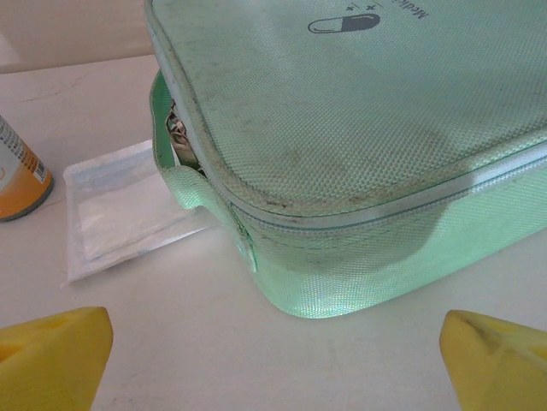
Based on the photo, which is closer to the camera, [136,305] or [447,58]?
[447,58]

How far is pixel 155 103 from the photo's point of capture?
195 millimetres

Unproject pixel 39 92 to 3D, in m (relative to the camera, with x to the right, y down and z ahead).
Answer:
(-0.245, -0.119, 0.352)

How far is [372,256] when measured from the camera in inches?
4.97

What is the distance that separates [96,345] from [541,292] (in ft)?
0.640

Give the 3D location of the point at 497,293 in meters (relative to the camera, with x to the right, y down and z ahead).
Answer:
(0.113, 0.044, 0.166)

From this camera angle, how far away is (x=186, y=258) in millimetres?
199

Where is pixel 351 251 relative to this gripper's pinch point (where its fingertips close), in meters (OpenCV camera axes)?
(0.027, -0.017, 0.025)

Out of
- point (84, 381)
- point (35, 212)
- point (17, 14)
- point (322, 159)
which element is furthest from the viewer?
point (17, 14)

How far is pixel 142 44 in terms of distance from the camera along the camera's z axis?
41.0 centimetres

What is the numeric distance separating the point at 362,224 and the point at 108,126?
272 mm

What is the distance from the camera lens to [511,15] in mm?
159

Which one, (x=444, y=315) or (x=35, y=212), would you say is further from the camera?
(x=35, y=212)

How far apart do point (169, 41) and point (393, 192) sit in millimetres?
160

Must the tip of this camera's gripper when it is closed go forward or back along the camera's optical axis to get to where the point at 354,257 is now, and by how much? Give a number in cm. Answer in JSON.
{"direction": "forward", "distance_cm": 2.9}

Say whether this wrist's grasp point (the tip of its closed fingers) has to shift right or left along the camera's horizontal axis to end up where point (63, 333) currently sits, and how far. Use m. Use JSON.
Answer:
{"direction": "left", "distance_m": 0.048}

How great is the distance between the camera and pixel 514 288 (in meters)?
0.167

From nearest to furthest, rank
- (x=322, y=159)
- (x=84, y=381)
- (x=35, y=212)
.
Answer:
(x=84, y=381), (x=322, y=159), (x=35, y=212)

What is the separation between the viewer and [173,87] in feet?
0.525

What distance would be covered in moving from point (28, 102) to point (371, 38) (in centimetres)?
34.8

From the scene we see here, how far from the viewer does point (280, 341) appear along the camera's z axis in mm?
163

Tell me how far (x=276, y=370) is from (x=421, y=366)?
65mm

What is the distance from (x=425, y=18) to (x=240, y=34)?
0.324 feet

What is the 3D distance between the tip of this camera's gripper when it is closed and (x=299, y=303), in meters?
0.064

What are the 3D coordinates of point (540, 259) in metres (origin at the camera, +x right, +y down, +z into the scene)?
(0.141, 0.028, 0.174)

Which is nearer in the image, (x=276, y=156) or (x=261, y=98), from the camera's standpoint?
(x=276, y=156)

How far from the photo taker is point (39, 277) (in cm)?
20.2
